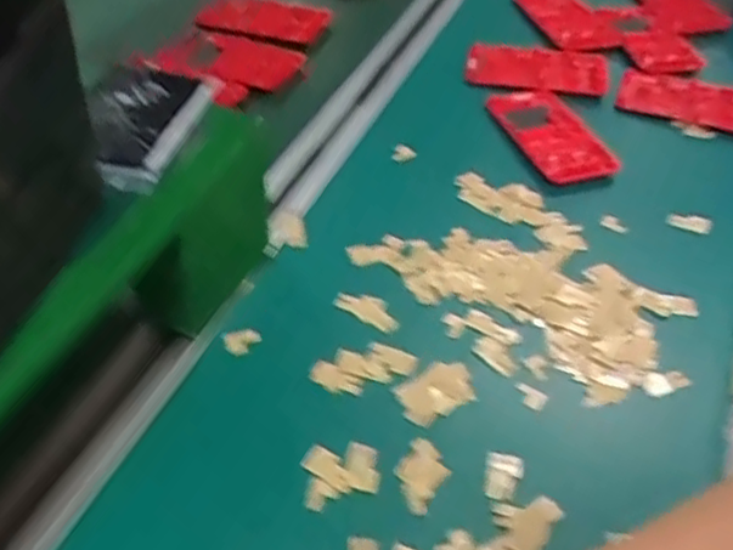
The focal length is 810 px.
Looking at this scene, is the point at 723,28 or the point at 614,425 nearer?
the point at 614,425

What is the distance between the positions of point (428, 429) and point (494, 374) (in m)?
0.057

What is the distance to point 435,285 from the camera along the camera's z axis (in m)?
0.533

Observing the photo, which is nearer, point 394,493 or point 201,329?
point 394,493

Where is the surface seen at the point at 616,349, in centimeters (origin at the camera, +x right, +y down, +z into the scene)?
(15.4, 4.6, 50.1)

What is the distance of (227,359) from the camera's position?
0.487 metres

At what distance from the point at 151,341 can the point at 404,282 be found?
16.6 centimetres

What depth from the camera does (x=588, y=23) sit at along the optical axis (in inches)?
31.72

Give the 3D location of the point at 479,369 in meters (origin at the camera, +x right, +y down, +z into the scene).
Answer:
(0.068, 0.057, 0.488)

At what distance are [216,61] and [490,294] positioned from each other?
33.6 centimetres

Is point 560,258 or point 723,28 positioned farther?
point 723,28

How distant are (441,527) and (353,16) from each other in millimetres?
545

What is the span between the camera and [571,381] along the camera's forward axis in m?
0.486

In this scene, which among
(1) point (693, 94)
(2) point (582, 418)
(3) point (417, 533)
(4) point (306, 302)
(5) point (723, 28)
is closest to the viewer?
(3) point (417, 533)

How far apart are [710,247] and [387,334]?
255mm

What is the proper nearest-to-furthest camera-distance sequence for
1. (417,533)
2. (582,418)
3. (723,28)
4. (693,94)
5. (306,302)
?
1. (417,533)
2. (582,418)
3. (306,302)
4. (693,94)
5. (723,28)

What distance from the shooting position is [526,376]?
48.6 centimetres

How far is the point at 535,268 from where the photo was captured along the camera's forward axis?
21.76 inches

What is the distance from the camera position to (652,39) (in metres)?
0.758

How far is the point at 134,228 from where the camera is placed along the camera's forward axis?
16.56 inches

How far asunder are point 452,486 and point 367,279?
0.157m

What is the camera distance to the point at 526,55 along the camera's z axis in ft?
2.413

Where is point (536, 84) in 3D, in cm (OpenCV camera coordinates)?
(15.1, -16.9, 72.2)
